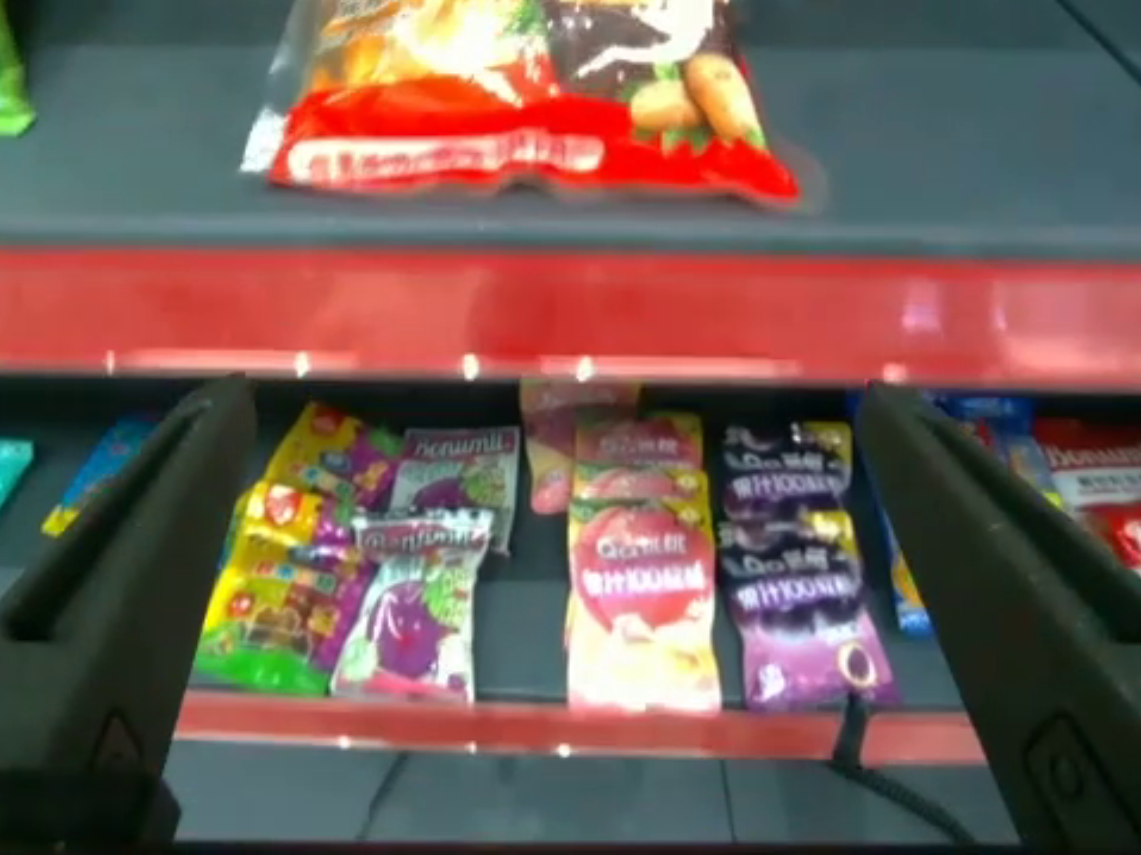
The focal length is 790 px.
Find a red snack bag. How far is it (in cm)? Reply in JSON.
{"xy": [468, 91], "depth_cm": 24.9}
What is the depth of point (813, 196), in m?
0.260
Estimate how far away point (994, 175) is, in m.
0.271
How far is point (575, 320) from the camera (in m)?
0.249
